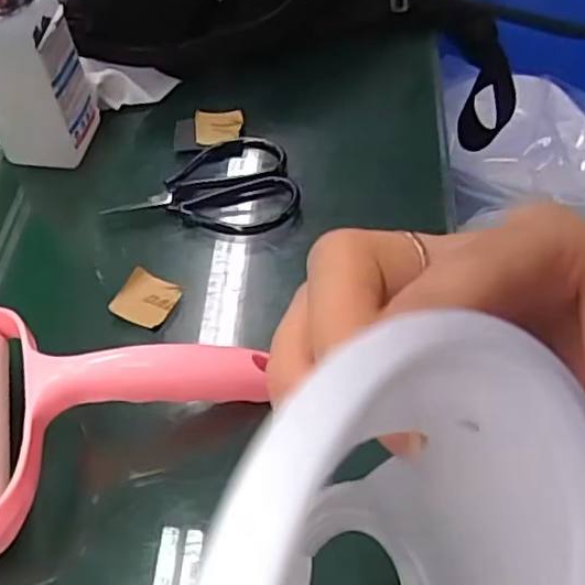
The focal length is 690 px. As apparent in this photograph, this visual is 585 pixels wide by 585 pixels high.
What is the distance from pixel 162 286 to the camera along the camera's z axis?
1.273ft

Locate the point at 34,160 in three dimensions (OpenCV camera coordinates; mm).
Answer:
(-174, -89, 449)

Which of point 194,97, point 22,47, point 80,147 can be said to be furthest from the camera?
point 194,97

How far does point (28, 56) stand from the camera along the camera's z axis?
38.3 cm

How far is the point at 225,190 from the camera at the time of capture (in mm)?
431

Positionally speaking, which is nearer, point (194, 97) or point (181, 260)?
point (181, 260)

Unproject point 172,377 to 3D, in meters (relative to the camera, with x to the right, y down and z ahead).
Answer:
(-0.055, 0.039, 0.312)

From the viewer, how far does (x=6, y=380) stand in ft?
1.075

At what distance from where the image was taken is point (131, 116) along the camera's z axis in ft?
1.613

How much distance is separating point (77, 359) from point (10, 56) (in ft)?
0.649

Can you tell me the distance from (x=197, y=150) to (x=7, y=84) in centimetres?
12.6

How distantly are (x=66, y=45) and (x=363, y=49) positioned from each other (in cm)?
22.5

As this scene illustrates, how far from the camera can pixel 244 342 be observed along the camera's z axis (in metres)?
0.388

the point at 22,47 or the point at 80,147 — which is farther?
the point at 80,147

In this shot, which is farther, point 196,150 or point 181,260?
point 196,150

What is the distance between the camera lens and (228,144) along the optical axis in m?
0.455

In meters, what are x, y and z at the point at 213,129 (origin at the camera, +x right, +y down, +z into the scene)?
(-0.056, -0.112, 0.473)

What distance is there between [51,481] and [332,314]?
0.233 m

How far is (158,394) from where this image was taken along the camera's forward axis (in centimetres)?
31.1

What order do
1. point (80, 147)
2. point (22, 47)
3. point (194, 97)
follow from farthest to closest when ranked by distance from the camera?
point (194, 97) → point (80, 147) → point (22, 47)

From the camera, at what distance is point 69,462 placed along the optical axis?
333 millimetres

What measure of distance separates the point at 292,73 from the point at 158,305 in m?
0.234
